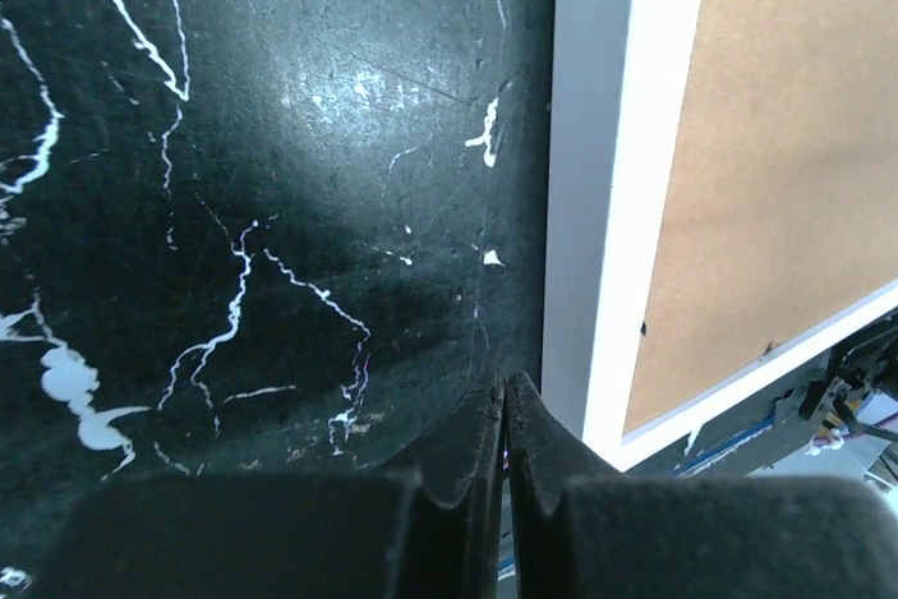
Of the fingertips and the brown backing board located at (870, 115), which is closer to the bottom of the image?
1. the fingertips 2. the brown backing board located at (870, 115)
1. the fingertips
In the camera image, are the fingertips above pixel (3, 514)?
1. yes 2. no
1. yes
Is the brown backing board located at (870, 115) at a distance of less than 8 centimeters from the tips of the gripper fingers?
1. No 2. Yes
1. No
